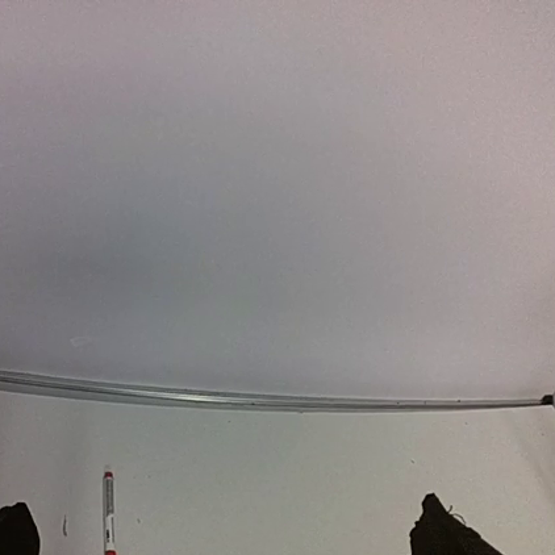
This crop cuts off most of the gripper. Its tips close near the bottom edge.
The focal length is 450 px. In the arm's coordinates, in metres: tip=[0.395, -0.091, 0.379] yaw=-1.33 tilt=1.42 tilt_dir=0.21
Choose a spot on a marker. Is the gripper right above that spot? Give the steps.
Marker: pixel (108, 530)
Going straight down, the gripper lands: below the picture
Offset right in the picture ≈ -0.042 m
Offset up in the picture ≈ 0.174 m
Picture right, in the arm's axes = (cos(yaw), sin(yaw)) = (cos(-1.33), sin(-1.33)) = (0.238, -0.971)
Picture up, in the arm's axes = (-sin(yaw), cos(yaw)) = (0.971, 0.238)
Move = offset right * picture right + offset up * picture up = -0.042 * (0.238, -0.971) + 0.174 * (0.971, 0.238) = (0.159, 0.082) m
New position = tip + move = (0.395, -0.091) + (0.159, 0.082) = (0.554, -0.009) m
Length of the move = sqrt(0.159^2 + 0.082^2) = 0.179 m
Lined up (within 0.02 m)? 0.179 >= 0.02, so no
